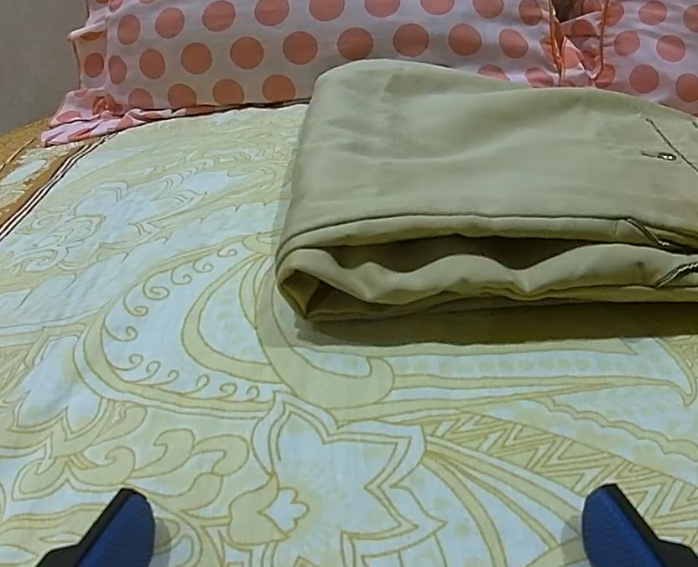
- pixel (194, 18) observed depth: 390 millimeters
- estimated depth of the khaki pants located at (542, 200): 172 millimeters
- est. distance the khaki pants located at (542, 200) to the yellow patterned sheet located at (372, 409): 95 millimeters
- distance from camera to the yellow patterned sheet located at (372, 409): 140 millimeters
- pixel (670, 131) camera range: 301 millimeters
- pixel (114, 262) → pixel (194, 18) length: 281 millimeters
